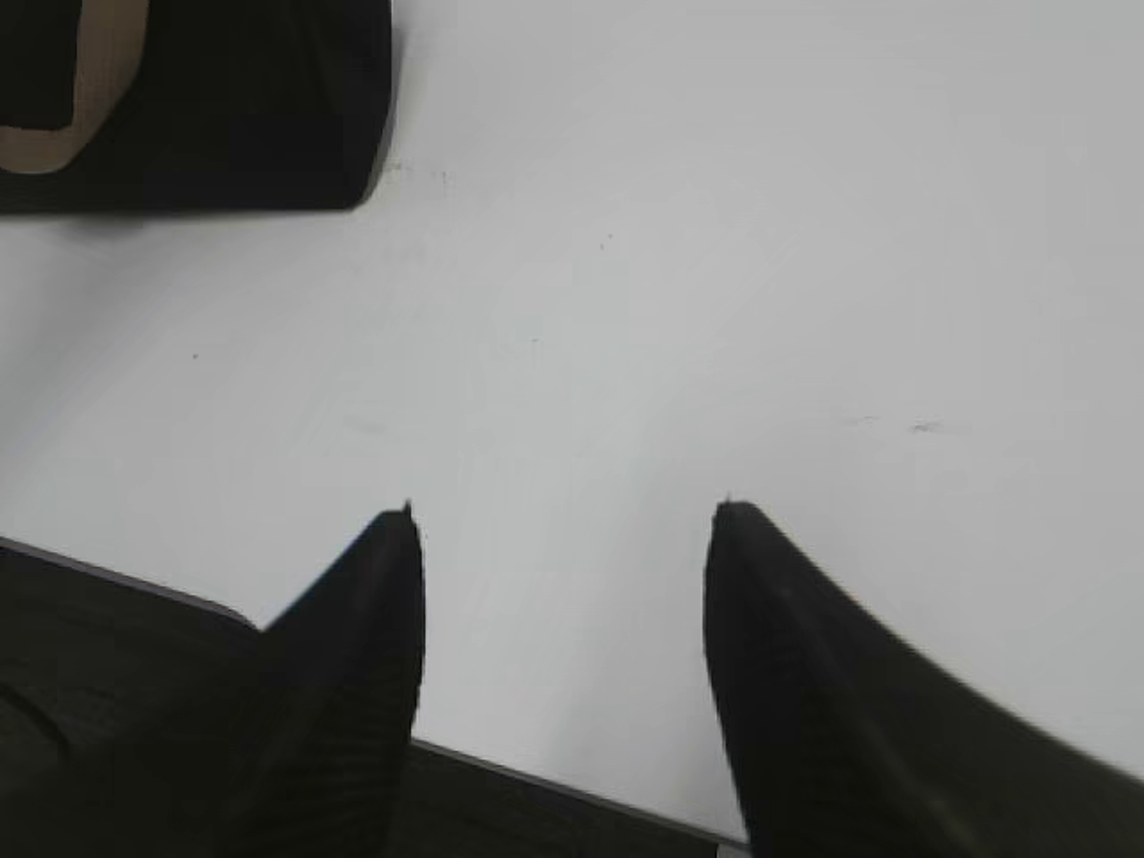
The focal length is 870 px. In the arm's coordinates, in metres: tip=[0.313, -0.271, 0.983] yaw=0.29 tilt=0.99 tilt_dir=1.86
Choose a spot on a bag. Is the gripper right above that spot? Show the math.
Bag: at (235, 109)
Where the gripper would land: (559, 803)
Offset right in the picture ≈ -0.140 m
Offset up in the picture ≈ 0.277 m
Picture right, in the arm's axes = (cos(yaw), sin(yaw)) = (cos(0.29), sin(0.29)) = (0.958, 0.286)
Picture up, in the arm's axes = (-sin(yaw), cos(yaw)) = (-0.286, 0.958)
Move = offset right × picture right + offset up × picture up = -0.140 × (0.958, 0.286) + 0.277 × (-0.286, 0.958) = (-0.213, 0.225) m
Target = tip + move = (0.313, -0.271) + (-0.213, 0.225) = (0.100, -0.046) m
Length of the move = √((-0.213)² + 0.225²) = 0.310 m
Lined up (within 0.02 m)? 0.310 ≥ 0.02, so no
